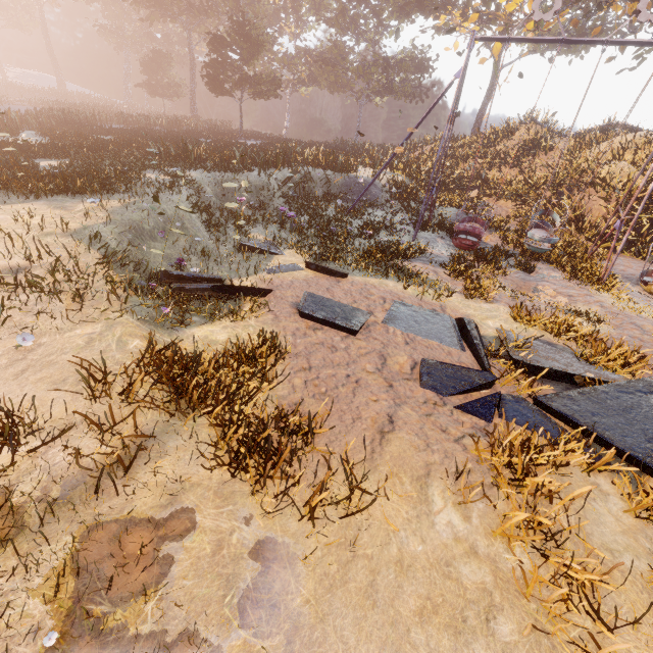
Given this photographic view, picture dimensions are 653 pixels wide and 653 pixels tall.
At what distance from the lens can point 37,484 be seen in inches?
117

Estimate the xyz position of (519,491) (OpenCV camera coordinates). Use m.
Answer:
(2.07, 1.77, 3.50)

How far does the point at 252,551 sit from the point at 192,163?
15956 mm

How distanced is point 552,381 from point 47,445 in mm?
7342

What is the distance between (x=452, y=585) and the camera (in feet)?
8.93

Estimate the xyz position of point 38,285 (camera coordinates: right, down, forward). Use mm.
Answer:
(-4738, -679, 5367)

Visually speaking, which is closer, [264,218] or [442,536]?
[442,536]

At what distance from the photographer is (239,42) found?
85.2 ft

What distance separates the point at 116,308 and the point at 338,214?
11.0 m

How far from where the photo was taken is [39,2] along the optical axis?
4906cm

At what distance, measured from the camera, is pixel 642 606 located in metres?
2.74

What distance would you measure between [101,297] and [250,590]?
16.5 feet

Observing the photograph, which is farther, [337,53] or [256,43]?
[337,53]

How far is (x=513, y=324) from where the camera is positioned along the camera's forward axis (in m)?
7.45

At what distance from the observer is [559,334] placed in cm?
701

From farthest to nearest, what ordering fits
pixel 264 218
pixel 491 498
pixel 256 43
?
1. pixel 256 43
2. pixel 264 218
3. pixel 491 498

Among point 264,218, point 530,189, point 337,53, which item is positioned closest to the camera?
point 264,218

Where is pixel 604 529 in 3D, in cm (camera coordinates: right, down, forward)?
(285, 207, 334)

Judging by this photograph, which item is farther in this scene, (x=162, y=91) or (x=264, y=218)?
(x=162, y=91)

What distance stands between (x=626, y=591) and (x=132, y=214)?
415 inches

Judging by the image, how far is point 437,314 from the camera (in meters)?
7.25

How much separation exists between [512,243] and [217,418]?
45.8 feet

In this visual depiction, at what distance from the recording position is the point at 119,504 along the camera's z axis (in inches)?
118
